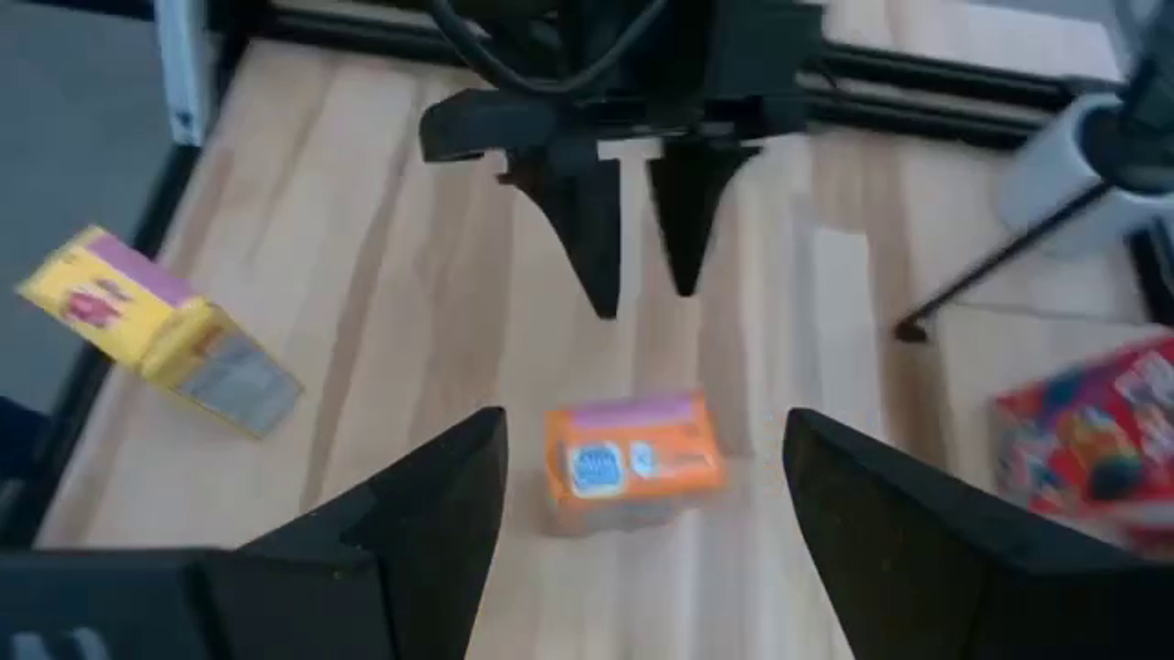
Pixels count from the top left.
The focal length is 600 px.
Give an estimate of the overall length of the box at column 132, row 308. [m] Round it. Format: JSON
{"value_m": 0.13}

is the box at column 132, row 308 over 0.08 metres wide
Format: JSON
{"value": false}

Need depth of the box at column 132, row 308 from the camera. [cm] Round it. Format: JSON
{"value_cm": 24}

